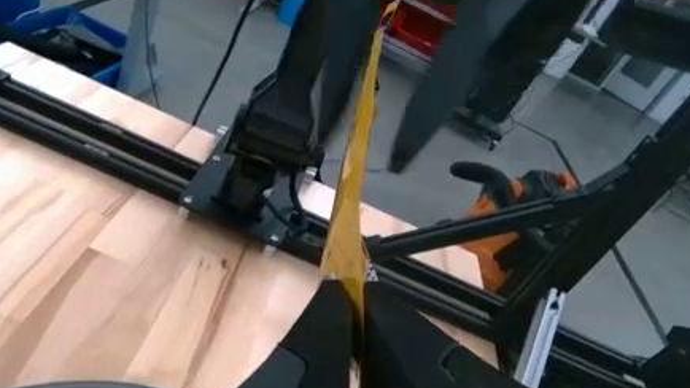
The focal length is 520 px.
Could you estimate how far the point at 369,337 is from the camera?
0.278 ft

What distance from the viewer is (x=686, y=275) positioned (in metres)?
3.79

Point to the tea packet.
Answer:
[350,167]

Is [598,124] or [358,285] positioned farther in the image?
[598,124]

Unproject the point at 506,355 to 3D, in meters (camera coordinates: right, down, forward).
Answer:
(0.196, 0.198, 0.634)

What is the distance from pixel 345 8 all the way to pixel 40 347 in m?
0.39

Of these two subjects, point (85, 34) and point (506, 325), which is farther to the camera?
point (85, 34)

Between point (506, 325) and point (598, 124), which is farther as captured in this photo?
point (598, 124)

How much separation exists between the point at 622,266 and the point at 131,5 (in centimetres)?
346.9

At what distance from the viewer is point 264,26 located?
414.4 cm

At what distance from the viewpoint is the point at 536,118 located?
483.9 centimetres

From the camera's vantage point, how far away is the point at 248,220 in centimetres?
59.0

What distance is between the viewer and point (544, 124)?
15.809ft

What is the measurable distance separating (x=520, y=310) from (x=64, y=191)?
1.776 feet

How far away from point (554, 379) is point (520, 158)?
12.974 ft

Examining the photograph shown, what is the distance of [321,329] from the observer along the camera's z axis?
3.13 inches

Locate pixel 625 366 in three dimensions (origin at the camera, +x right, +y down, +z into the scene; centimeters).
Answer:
(38.1, 23.6, 71.4)

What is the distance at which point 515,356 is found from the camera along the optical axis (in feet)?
2.03
